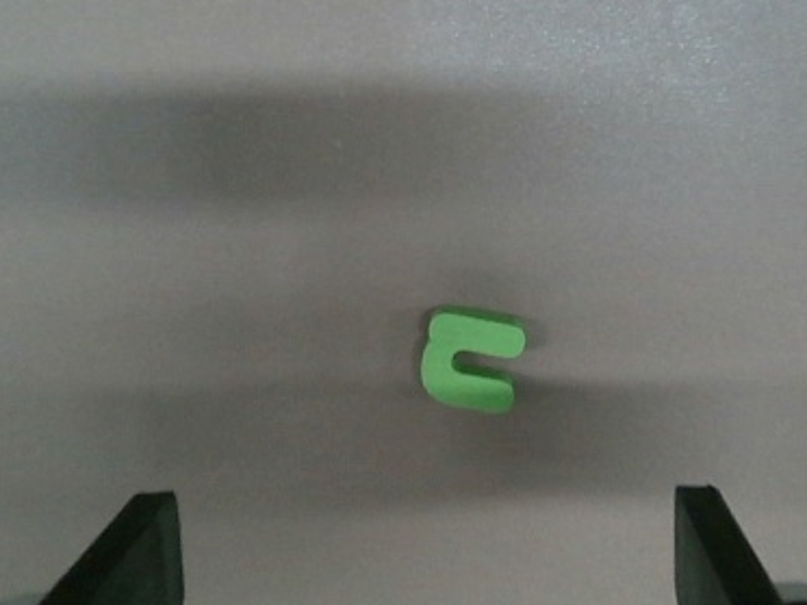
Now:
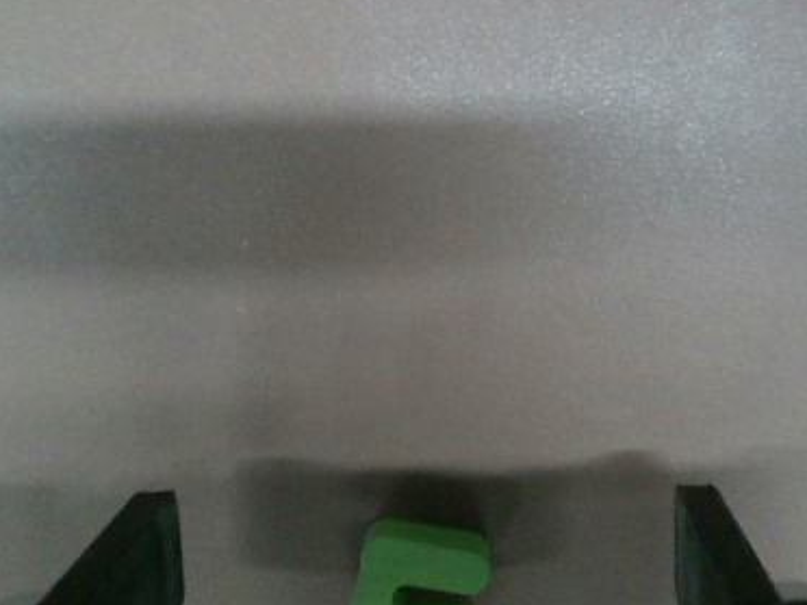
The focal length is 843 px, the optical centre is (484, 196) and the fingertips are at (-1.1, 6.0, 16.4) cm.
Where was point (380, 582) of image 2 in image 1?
[443, 347]
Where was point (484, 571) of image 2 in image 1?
[521, 339]
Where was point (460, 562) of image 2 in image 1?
[503, 334]
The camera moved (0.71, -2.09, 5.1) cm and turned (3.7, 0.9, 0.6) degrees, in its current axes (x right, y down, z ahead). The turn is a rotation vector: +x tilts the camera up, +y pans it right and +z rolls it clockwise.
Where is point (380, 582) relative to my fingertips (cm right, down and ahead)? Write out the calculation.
In image 1: (443, 347)
Lens distortion: small
Without the rotation = (443, 347) rotated by (-3.7, -0.9, -0.6) degrees = (431, 405)
Parallax in y = 405 − 582 = -177 px
Pixels from centre = 405 − 196 = 209 px
Depth = (focal length × move down − pixels from centre × move ahead) / parallax = (843 × (-2.09) − 209 × 5.1) / (-177) = (-1761.87 − 1065.9) / (-177) = -2827.77 / (-177) = 16.0 cm
Right of the camera = (x − centre x) × depth / focal length = (380 − 484) × 16.0 / 843 = -2.0 cm
Down from the camera = (y − centre y) × depth / focal length = (582 − 196) × 16.0 / 843 = 7.3 cm
Offset = (right, down, depth) − fingertips = (-2.0, 7.3, 16.0) − (-1.1, 6.0, 16.4) = (-0.9, 1.3, -0.4) cm
Between the fingers? maybe
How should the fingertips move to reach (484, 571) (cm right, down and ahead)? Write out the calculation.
In image 1: (521, 339)
Lens distortion: small
Without the rotation = (521, 339) rotated by (-3.7, -0.9, -0.6) degrees = (510, 395)
Parallax in y = 395 − 571 = -176 px
Pixels from centre = 395 − 196 = 199 px
Depth = (focal length × move down − pixels from centre × move ahead) / parallax = (843 × (-2.09) − 199 × 5.1) / (-176) = (-1761.87 − 1014.9) / (-176) = -2776.77 / (-176) = 15.8 cm
Right of the camera = (x − centre x) × depth / focal length = (484 − 484) × 15.8 / 843 = 0.0 cm
Down from the camera = (y − centre y) × depth / focal length = (571 − 196) × 15.8 / 843 = 7.0 cm
Offset = (right, down, depth) − fingertips = (0.0, 7.0, 15.8) − (-1.1, 6.0, 16.4) = (1.1, 1.0, -0.6) cm
Between the fingers? yes
